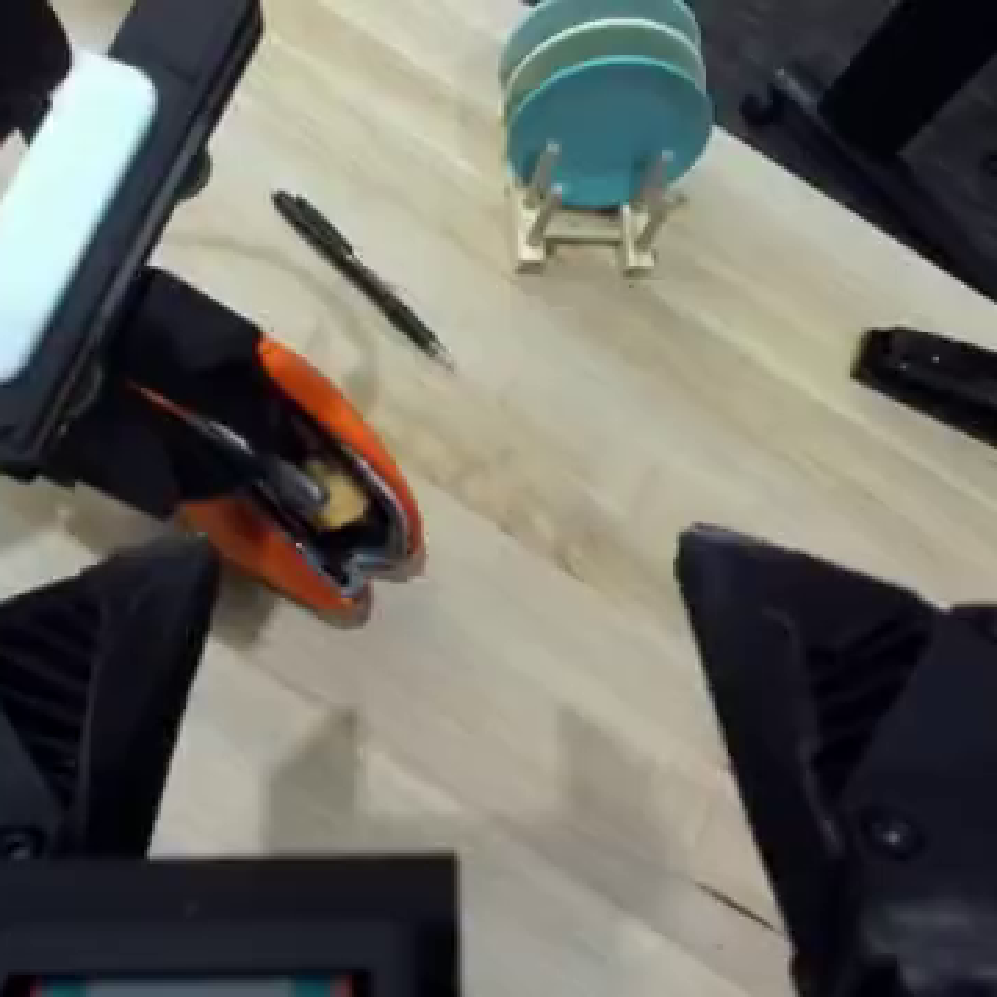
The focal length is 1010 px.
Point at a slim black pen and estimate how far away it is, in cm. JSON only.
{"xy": [361, 272], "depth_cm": 58.8}
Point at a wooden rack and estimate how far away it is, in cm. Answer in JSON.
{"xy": [638, 231], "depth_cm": 60.9}
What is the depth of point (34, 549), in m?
0.526
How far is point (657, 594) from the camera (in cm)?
57.0
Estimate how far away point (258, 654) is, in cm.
52.9
